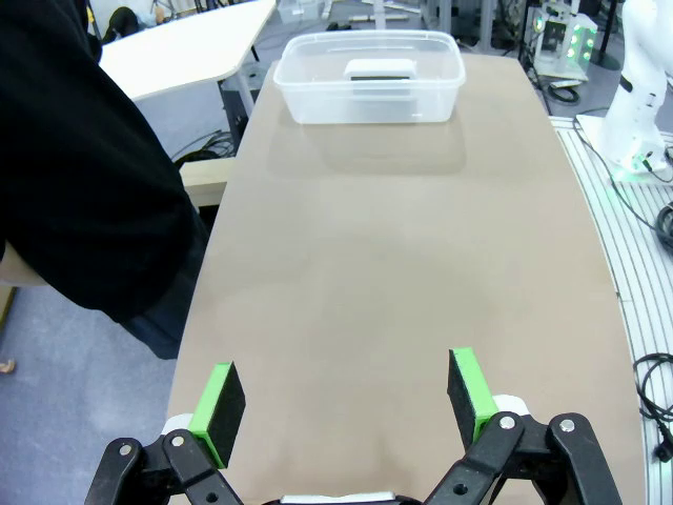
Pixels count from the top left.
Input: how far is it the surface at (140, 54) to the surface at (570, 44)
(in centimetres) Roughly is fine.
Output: Estimated: 271 cm.
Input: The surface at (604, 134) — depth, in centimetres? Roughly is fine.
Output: Roughly 73 cm from the viewpoint.
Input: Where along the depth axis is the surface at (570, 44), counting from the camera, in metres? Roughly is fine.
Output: Roughly 2.10 m.
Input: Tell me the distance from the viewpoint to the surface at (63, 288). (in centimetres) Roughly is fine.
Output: I'd estimate 53 cm.
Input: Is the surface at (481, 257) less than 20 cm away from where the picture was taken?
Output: no
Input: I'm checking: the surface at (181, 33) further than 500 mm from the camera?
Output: yes
